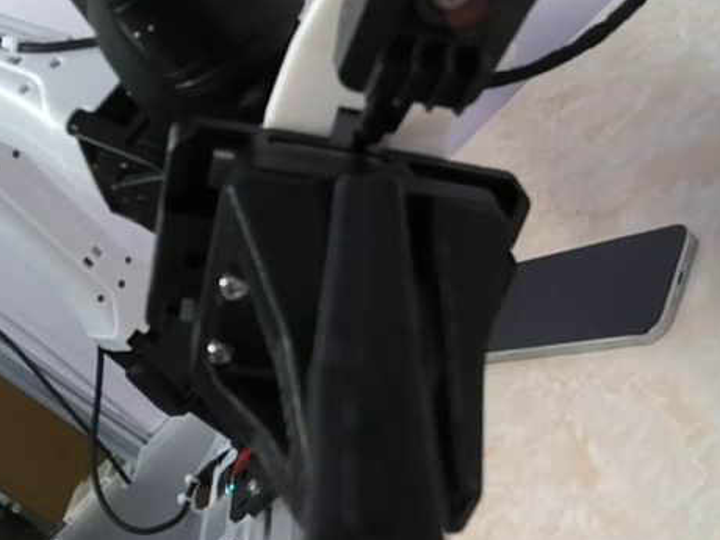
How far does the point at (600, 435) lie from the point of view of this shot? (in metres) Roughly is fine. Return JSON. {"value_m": 0.35}
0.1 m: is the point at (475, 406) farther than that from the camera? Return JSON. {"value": true}
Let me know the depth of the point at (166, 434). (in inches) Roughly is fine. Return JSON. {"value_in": 34}
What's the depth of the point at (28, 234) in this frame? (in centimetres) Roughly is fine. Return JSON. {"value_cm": 51}
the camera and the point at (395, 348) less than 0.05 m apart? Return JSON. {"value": false}
